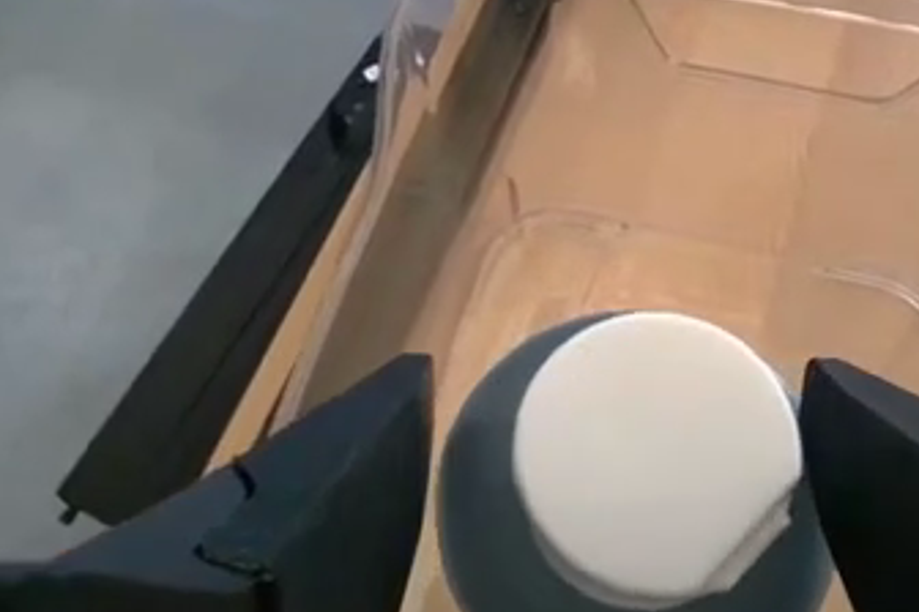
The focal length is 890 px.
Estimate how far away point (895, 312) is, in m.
0.264
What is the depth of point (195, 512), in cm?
6.6
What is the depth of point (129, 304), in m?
1.210
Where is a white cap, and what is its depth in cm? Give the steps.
Location: (655, 435)
Edges: (612, 318), (704, 595)
Apparent size = √((704 - 612)² + (595 - 318)²) = 292 px
Real size ≈ 2.9 cm
Distance from the camera = focal length × real size / apparent size = 890 × 2.9 / 292 = 8.8 cm
